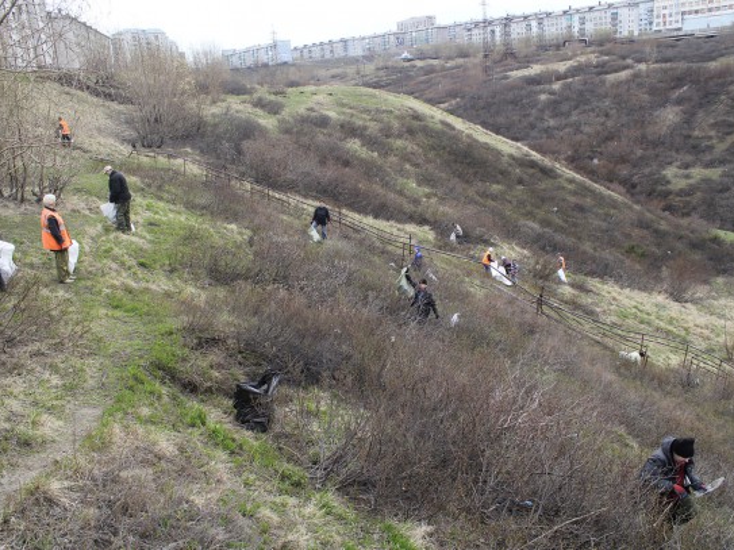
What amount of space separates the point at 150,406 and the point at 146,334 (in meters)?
1.82

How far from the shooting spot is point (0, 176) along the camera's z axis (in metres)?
11.7

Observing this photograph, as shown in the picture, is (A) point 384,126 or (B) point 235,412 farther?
(A) point 384,126

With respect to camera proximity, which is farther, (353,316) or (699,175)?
(699,175)

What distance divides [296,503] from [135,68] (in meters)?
23.7

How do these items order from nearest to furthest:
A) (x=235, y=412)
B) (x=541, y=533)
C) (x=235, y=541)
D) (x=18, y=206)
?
(x=235, y=541)
(x=541, y=533)
(x=235, y=412)
(x=18, y=206)

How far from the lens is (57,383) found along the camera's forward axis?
6.26 m

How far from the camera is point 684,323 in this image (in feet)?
72.2

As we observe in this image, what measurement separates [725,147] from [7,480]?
55.0 metres

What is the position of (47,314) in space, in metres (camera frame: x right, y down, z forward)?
(-4.35, 0.53, 7.39)

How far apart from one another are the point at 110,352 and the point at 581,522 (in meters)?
6.00

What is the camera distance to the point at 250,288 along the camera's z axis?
1038 centimetres

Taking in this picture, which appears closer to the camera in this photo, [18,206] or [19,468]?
[19,468]

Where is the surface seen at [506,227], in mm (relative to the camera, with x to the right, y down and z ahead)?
(7170, -2444, 28224)

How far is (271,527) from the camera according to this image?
4.89m

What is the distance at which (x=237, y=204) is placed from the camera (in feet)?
55.7

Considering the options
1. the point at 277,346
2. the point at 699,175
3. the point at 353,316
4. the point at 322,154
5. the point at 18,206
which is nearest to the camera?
the point at 277,346

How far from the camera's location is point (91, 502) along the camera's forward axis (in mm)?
4374

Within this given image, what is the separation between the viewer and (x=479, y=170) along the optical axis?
35835 mm

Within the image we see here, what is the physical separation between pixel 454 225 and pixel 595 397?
1557 centimetres

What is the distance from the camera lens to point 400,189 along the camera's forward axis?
29.3 meters

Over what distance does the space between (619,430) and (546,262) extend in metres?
14.4

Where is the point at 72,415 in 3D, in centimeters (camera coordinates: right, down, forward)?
(-315, 150, 579)
